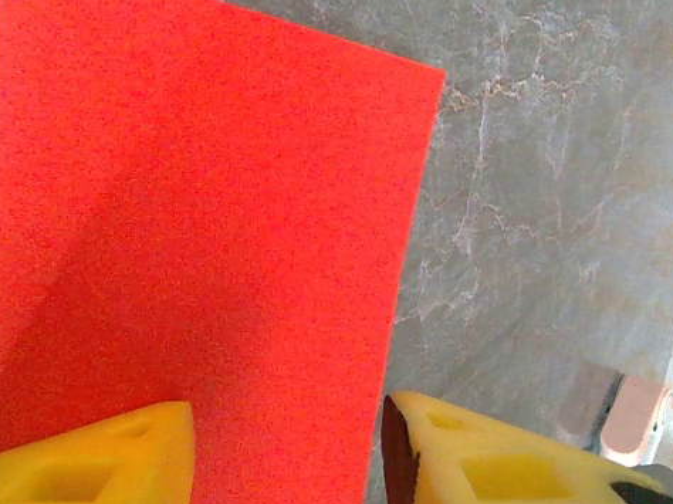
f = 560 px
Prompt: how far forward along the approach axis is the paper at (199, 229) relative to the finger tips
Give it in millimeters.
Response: 10 millimeters.

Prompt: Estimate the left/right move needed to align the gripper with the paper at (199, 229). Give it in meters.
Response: Left: 0.014 meters.

